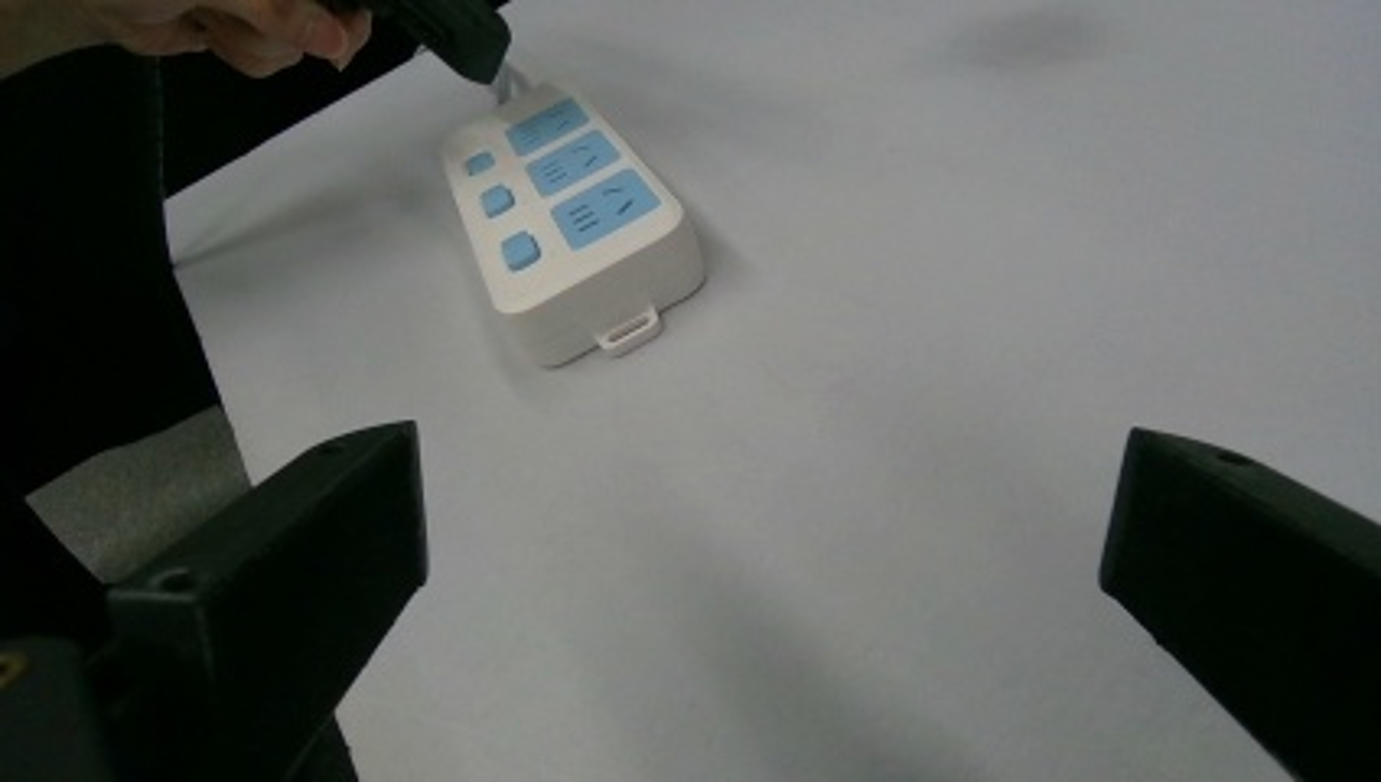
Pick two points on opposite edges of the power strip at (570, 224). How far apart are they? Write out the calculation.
Actual span ≈ 6.8 cm
Endpoints: (484, 276), (651, 176)
Span in pixels = sqrt((651 - 484)^2 + (276 - 176)^2) = 195 px
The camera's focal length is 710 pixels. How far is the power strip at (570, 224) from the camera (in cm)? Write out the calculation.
Depth = focal length * actual span / span in pixels = 710 * 6.8 / 195 = 24.8 cm
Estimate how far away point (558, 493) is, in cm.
21.1
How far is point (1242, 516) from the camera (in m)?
0.068
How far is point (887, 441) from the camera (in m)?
0.187
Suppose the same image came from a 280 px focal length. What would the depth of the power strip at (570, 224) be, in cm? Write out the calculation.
Depth = focal length * actual span / span in pixels = 280 * 6.8 / 195 = 9.8 cm
